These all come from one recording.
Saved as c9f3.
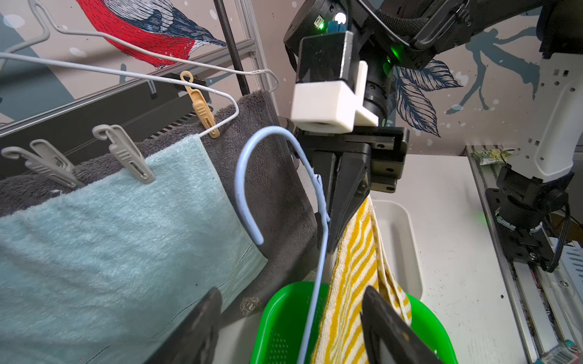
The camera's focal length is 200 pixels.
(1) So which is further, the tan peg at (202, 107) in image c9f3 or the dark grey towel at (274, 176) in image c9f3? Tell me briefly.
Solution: The dark grey towel, by depth.
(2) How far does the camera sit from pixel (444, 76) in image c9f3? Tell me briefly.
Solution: Depth: 59.5 cm.
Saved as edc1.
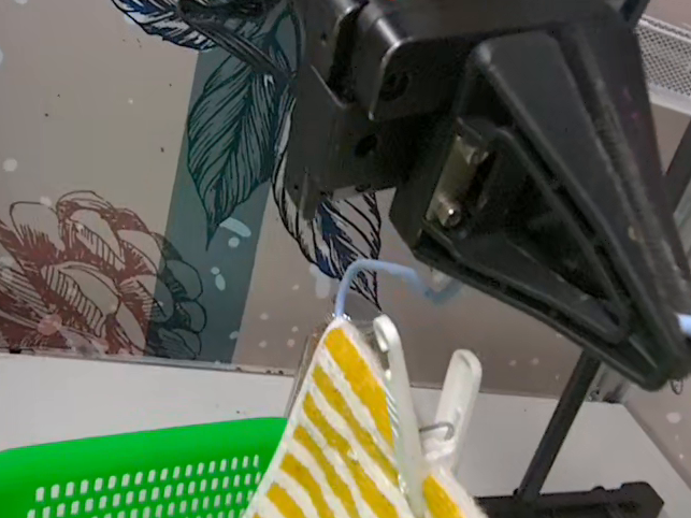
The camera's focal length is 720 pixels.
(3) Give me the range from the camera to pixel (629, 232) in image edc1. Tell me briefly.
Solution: 15.7 cm from the camera.
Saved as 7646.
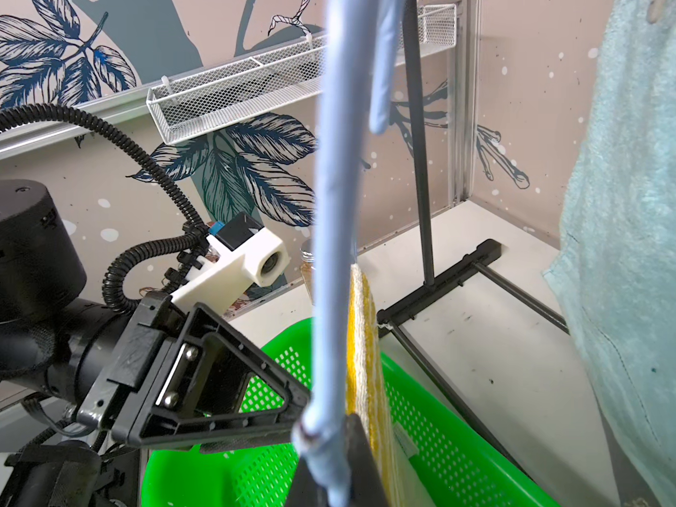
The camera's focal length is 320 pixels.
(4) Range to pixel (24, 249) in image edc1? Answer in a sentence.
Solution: It's 64.1 cm away.
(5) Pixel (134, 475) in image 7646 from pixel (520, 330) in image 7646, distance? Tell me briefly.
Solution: Best guess: 55.7 cm.
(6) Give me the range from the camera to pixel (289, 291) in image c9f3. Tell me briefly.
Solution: Estimated at 36.0 cm.
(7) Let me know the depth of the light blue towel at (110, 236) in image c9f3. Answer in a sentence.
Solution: It's 21.4 cm away.
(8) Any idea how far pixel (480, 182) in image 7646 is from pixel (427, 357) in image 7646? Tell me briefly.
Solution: About 43.9 cm apart.
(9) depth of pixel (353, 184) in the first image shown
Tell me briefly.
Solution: Looks like 16.6 cm.
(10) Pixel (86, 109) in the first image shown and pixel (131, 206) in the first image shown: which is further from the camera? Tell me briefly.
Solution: Pixel (86, 109) in the first image shown, by depth.
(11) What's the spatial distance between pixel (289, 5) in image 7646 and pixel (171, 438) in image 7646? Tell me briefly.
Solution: Best guess: 54.1 cm.
